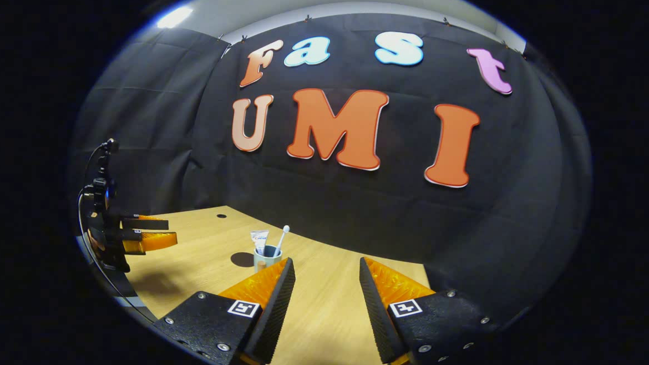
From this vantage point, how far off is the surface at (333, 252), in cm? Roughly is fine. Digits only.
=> 69
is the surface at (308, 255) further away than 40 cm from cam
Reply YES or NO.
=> YES
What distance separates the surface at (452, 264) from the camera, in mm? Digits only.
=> 482
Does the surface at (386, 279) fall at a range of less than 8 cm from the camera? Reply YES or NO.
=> NO
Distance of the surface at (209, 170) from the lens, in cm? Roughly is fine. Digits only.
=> 94
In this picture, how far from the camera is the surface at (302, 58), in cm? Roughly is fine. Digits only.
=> 60
